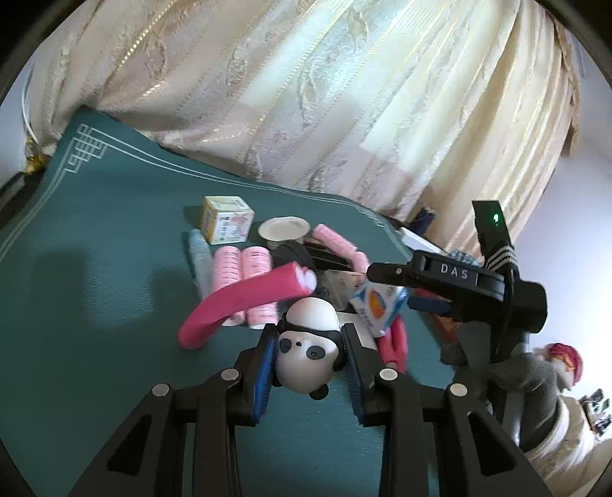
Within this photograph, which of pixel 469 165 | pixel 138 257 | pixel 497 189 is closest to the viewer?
pixel 138 257

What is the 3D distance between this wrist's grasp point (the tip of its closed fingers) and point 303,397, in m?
0.079

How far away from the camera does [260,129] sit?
14.66 inches

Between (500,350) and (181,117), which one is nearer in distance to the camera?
(500,350)

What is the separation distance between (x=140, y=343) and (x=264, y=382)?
0.129 m

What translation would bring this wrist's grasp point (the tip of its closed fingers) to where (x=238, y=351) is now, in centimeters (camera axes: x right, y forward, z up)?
(-5.7, 4.8, -3.3)

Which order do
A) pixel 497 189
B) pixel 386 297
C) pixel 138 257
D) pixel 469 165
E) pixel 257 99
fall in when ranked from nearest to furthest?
pixel 138 257 < pixel 386 297 < pixel 257 99 < pixel 469 165 < pixel 497 189

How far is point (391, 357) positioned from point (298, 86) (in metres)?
0.449

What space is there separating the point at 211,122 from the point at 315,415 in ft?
1.517

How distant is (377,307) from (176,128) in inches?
17.30

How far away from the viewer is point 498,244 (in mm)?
147

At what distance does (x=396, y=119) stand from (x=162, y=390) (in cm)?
65.1

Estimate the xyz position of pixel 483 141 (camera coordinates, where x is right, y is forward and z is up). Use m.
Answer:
(0.555, 0.512, 0.403)

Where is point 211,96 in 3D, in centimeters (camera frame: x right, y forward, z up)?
(-15.9, 28.3, 28.1)

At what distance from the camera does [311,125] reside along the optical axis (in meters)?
0.389

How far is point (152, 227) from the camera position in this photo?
0.240 m

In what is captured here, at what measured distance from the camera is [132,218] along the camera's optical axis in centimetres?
23.3

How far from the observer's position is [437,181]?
2.302 ft

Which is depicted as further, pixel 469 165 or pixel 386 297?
pixel 469 165

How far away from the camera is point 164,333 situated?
0.158 m

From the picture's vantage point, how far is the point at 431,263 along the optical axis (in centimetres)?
15.5

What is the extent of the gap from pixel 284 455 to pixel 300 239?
244mm

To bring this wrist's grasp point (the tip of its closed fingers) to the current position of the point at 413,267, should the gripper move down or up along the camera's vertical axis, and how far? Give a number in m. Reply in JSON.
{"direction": "up", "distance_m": 0.035}

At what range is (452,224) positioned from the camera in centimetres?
68.3

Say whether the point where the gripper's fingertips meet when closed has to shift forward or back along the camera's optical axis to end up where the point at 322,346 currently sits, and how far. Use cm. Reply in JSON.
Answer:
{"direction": "back", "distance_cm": 3.5}

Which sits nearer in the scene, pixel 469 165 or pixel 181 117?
pixel 181 117

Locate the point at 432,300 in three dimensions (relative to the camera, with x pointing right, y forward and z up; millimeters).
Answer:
(147, 253, -39)
